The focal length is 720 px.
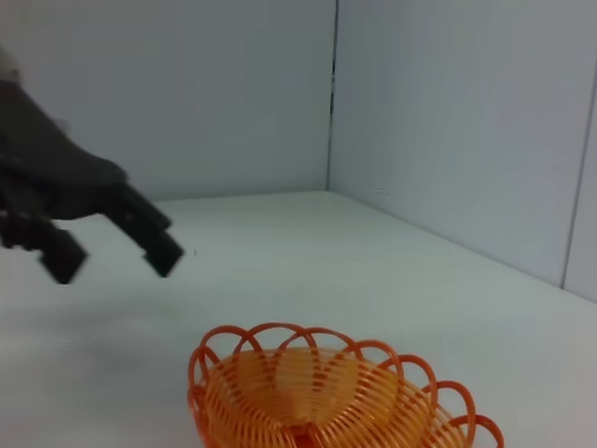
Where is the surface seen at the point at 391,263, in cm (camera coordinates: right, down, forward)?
(8.4, 3.6, 65.7)

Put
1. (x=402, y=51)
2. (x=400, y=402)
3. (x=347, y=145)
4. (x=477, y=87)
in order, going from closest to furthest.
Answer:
1. (x=400, y=402)
2. (x=477, y=87)
3. (x=402, y=51)
4. (x=347, y=145)

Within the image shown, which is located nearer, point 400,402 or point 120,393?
point 400,402

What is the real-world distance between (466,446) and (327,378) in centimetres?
9.5

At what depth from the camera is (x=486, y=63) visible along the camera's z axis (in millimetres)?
666

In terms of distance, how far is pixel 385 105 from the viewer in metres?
0.82

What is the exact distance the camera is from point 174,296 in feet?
1.82

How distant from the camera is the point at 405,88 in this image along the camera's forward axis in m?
0.78

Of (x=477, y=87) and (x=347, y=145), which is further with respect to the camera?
(x=347, y=145)

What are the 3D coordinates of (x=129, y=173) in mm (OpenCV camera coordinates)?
(-196, -59, 834)

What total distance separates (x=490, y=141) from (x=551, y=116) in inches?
2.92

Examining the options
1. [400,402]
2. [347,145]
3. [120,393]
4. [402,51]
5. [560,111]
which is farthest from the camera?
[347,145]

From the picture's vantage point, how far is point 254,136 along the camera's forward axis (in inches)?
34.98

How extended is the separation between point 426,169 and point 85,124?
0.38 meters

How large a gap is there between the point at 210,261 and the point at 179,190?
245 mm

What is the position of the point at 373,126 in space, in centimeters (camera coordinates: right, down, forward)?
(8.7, -11.2, 83.9)

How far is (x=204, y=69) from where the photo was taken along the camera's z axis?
841 millimetres

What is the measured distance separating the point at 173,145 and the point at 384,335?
0.44 m

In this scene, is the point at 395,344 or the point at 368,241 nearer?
the point at 395,344

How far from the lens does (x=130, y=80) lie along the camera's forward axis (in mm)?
808

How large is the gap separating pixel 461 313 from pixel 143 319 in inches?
9.26

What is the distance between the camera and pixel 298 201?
88.6 centimetres

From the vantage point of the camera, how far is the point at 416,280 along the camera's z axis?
61.5cm
